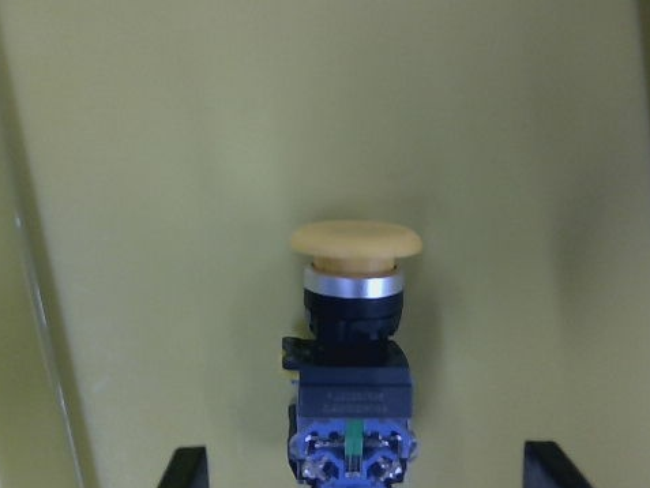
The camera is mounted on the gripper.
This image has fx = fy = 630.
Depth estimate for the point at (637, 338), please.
212 mm
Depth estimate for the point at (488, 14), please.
198 mm
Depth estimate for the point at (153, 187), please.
197 mm
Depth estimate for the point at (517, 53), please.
200 mm
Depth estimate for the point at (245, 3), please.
193 mm
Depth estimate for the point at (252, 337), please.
204 mm
